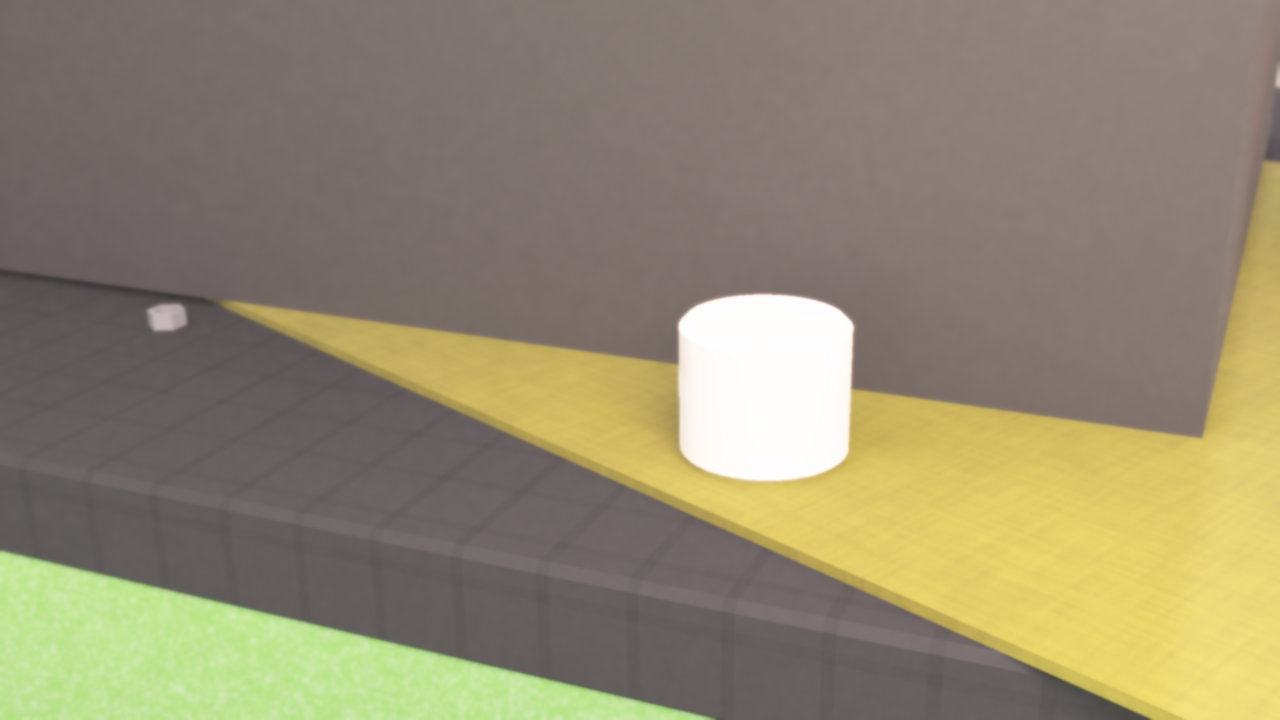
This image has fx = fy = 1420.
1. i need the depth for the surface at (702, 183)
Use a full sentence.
The camera's distance to the surface at (702, 183) comes out to 359 mm.
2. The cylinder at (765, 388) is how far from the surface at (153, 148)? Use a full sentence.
The distance of the surface at (153, 148) from the cylinder at (765, 388) is about 230 mm.
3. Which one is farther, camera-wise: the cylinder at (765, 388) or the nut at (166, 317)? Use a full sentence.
Of the cylinder at (765, 388) and the nut at (166, 317), the more distant from the viewpoint is the nut.
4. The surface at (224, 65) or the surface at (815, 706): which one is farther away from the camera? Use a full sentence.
Ranking the surface at (224, 65) and the surface at (815, 706) by depth, the farther comes out as the surface at (224, 65).
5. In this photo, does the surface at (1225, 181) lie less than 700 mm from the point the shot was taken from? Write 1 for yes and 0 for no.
1
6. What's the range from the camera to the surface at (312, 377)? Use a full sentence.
The z-distance from the camera to the surface at (312, 377) is 381 mm.
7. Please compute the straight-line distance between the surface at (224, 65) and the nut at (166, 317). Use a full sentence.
The distance from the surface at (224, 65) to the nut at (166, 317) is 76 mm.
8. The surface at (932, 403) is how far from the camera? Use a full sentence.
The surface at (932, 403) is at a depth of 350 mm.
